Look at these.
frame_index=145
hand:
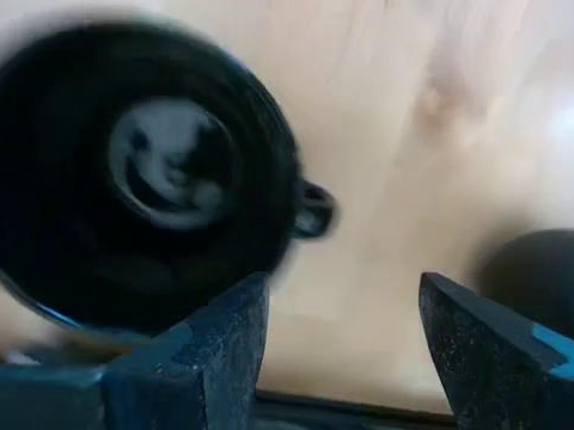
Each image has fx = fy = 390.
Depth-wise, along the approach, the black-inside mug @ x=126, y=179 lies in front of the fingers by ten centimetres.
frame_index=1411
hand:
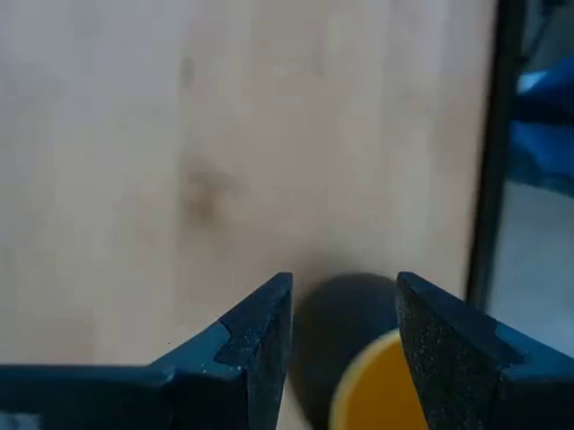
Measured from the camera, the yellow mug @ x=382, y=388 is twenty centimetres away.
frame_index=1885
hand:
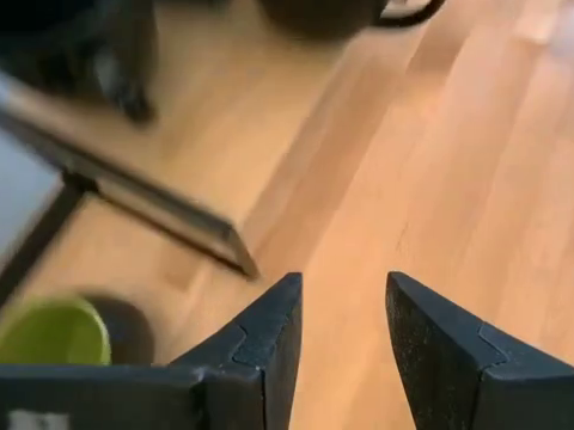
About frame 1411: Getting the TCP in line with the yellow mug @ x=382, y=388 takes three centimetres to the right and nine centimetres down.
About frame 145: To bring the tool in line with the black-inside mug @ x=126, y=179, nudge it left.
